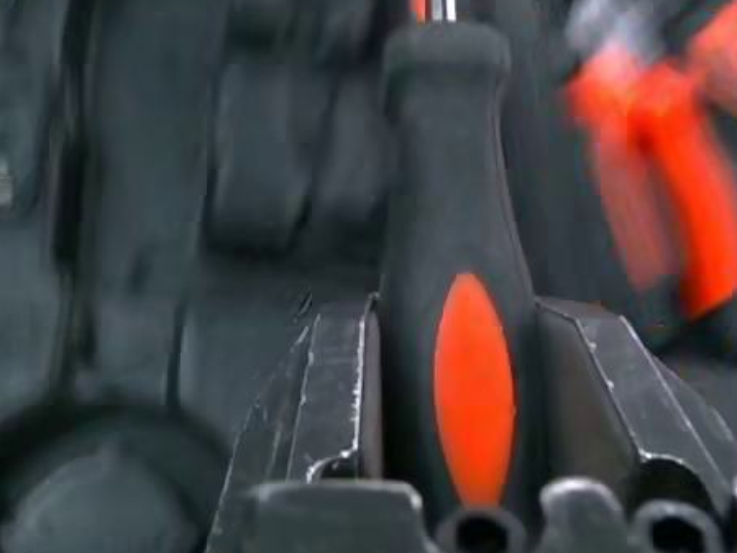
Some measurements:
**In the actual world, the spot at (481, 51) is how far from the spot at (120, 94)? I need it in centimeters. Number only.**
12.1

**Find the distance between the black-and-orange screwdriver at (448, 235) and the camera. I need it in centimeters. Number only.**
8.8

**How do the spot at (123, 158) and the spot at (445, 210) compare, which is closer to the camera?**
spot at (445, 210)

